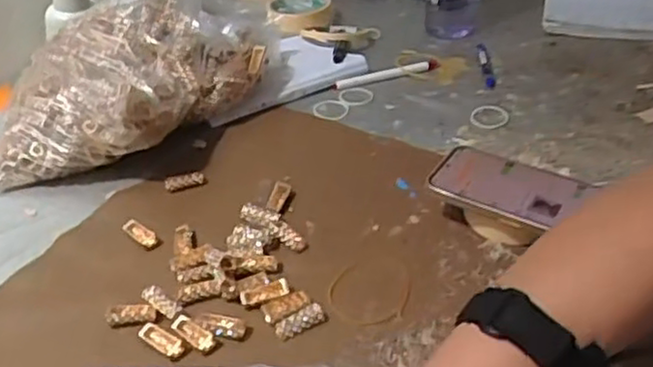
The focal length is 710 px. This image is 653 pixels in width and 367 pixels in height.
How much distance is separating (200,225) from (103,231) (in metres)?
0.09

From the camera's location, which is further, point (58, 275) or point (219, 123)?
point (219, 123)

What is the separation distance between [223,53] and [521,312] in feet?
1.61

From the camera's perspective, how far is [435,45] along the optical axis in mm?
918

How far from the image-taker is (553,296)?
1.174ft

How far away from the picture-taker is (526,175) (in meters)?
0.60

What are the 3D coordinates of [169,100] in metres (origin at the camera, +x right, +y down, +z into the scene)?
(-0.150, -0.080, 0.675)

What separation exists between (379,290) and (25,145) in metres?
0.37

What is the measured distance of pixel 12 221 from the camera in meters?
0.64

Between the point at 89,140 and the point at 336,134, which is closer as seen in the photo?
the point at 89,140

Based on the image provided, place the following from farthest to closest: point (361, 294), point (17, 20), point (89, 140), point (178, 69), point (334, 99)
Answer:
1. point (17, 20)
2. point (334, 99)
3. point (178, 69)
4. point (89, 140)
5. point (361, 294)

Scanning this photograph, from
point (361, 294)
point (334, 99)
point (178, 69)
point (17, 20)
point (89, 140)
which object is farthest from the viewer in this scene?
point (17, 20)

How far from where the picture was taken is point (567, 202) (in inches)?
22.44

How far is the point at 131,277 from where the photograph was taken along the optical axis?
564mm

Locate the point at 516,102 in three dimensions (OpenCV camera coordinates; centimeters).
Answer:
(21.2, -9.1, 78.9)

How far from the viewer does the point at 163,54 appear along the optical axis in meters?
0.72

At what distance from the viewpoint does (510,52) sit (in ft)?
2.90

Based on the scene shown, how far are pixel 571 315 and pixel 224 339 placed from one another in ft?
0.81

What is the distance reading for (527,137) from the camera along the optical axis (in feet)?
2.36

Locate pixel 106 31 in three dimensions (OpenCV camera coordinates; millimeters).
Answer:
(-228, -158, 726)

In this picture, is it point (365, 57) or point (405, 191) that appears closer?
point (405, 191)

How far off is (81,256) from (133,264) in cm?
4.9

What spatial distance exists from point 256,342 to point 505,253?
20.8cm
